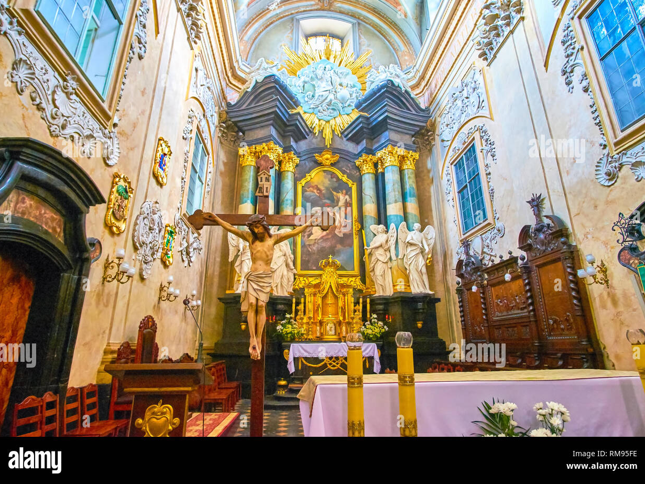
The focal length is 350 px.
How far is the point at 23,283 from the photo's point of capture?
348 cm

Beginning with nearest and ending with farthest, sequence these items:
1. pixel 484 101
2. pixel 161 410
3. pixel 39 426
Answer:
pixel 161 410 → pixel 39 426 → pixel 484 101

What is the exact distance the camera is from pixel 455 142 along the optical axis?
9.22m

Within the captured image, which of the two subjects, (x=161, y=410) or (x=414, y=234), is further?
(x=414, y=234)

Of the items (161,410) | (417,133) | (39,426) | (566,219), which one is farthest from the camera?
(417,133)

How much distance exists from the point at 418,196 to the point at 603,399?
872 cm

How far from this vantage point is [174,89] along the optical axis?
643 cm

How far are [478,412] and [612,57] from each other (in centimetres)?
545

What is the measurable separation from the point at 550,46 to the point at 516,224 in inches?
117

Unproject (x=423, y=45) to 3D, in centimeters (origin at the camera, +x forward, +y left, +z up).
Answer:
(1072, -306, 596)

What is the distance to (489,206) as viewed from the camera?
7.51 meters

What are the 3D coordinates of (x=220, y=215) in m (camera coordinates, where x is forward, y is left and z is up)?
(3.71, 1.07, 0.28)

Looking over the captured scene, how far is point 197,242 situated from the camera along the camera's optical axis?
314 inches

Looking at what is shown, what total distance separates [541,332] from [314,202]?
22.1ft

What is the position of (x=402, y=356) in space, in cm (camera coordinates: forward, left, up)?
(204, -46, -66)

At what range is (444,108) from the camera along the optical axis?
10.0 m

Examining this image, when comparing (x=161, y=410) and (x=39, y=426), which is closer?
(x=161, y=410)

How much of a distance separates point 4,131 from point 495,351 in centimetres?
762

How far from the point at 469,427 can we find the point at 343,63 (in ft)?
40.0

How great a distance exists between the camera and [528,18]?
6485 mm

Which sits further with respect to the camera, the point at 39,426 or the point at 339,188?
the point at 339,188

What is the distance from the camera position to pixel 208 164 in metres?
8.92

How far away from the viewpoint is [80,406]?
3.64 meters
